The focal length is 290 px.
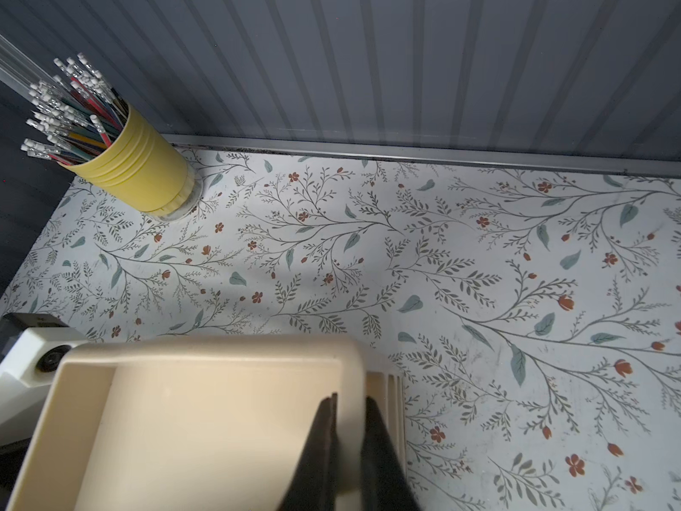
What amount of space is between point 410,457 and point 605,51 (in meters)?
0.44

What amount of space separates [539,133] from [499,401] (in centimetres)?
32.7

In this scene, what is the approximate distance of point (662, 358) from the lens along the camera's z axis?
0.918 feet

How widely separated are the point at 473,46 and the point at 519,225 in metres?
0.20

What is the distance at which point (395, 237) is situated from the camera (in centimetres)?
39.7

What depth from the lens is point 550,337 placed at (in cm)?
31.1

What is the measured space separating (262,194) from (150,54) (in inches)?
9.99

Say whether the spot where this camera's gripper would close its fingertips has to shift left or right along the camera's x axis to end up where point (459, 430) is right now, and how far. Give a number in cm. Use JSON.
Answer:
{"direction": "right", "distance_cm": 12.4}

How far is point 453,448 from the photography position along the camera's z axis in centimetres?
29.9

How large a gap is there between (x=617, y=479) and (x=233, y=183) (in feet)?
1.95

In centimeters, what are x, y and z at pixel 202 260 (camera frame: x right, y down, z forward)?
(-21.8, 0.7, 46.2)

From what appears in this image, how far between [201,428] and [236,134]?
1.751ft

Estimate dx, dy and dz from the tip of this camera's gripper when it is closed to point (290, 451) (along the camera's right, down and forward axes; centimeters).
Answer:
(-2.5, 2.7, 2.6)

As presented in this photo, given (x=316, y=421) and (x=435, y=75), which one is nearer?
(x=316, y=421)

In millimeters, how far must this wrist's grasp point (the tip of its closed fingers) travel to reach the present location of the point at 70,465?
138

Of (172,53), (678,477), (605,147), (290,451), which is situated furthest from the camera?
(172,53)

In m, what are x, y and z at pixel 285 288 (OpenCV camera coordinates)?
(-0.077, 0.043, 0.411)

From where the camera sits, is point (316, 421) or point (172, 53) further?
point (172, 53)

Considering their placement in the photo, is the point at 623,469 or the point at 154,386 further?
the point at 623,469

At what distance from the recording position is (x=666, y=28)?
24.7 centimetres

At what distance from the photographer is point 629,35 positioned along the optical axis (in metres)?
0.26

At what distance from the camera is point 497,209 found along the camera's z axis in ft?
1.23

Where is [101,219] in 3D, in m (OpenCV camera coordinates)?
(-0.445, -0.063, 0.551)

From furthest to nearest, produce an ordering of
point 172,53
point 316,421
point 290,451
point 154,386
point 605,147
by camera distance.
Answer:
point 172,53 > point 605,147 > point 154,386 > point 290,451 > point 316,421

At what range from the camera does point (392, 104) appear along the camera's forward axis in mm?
401

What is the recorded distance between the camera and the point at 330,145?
482 millimetres

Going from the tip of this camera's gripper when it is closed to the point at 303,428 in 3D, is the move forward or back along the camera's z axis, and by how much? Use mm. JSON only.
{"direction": "forward", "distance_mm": 28}
